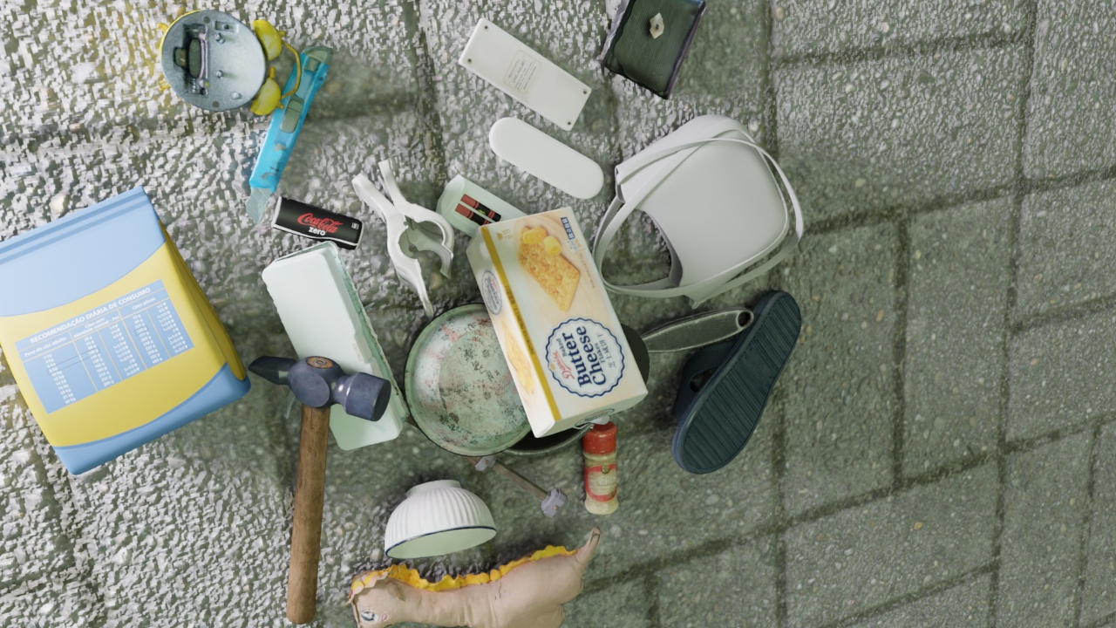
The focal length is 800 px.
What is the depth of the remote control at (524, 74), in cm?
81.6
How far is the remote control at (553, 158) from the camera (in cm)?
84.3
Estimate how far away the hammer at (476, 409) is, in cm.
83.5
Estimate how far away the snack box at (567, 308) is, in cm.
77.9
